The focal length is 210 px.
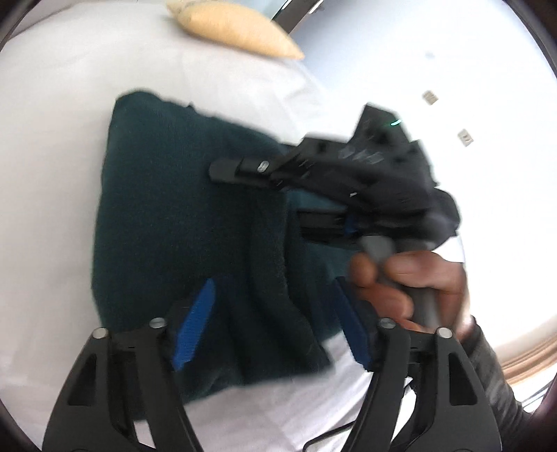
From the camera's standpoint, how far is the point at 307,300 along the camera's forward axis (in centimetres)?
14.1

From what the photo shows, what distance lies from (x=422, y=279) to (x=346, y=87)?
175.4 centimetres

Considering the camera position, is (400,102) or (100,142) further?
(400,102)

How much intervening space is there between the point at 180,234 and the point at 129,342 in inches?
3.00

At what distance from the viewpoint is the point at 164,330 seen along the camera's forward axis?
6.7 cm

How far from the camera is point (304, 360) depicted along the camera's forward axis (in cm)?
11.3

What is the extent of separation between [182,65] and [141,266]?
367 millimetres

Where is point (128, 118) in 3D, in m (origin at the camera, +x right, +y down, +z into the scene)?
(-0.122, -0.090, 0.136)

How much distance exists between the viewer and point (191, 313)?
0.268ft

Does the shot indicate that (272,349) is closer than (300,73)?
Yes

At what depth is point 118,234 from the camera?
107 mm

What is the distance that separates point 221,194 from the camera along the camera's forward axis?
5.84 inches

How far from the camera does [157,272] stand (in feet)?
0.361

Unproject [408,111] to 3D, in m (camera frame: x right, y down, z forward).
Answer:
(0.879, -0.728, 1.046)

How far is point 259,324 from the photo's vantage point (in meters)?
0.123

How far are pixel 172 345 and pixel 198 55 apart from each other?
1.651ft

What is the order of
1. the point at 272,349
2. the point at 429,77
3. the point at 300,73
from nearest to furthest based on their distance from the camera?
1. the point at 272,349
2. the point at 300,73
3. the point at 429,77

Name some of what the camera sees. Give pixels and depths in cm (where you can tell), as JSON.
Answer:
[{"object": "yellow pillow", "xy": [236, 29]}, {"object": "white bed", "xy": [52, 173]}, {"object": "dark green garment", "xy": [181, 216], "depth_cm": 13.0}]
